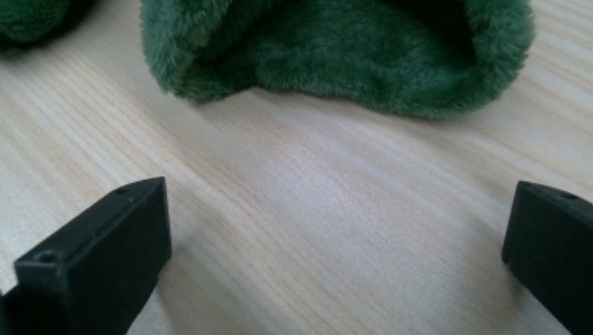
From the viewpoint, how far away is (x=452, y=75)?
11.2 cm

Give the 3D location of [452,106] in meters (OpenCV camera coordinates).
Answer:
(0.049, -0.019, 0.110)

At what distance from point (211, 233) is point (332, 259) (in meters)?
0.035

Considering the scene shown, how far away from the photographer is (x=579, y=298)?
0.214 ft

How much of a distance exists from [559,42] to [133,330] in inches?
6.84

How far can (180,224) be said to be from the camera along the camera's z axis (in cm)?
10.2

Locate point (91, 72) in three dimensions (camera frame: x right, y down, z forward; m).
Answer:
(-0.075, -0.035, 0.129)

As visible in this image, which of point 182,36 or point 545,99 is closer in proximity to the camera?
point 182,36

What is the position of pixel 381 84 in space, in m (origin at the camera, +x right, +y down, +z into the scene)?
(0.028, -0.027, 0.116)

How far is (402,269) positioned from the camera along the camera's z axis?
9.6 cm

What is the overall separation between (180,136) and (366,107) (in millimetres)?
63

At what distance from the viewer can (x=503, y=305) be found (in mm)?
91

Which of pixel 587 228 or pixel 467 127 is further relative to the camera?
pixel 467 127

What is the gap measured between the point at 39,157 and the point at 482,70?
0.139 meters

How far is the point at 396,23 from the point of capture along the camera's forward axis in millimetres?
123

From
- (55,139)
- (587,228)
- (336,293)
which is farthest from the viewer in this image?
(55,139)

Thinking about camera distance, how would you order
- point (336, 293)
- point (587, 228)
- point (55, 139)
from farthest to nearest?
point (55, 139) → point (336, 293) → point (587, 228)

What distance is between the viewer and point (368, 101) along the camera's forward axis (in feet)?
0.387

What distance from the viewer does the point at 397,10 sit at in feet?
0.409

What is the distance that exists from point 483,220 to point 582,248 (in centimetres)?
3.8

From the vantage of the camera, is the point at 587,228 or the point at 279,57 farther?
the point at 279,57

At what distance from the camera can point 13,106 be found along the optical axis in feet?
0.402

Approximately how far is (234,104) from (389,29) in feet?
0.198
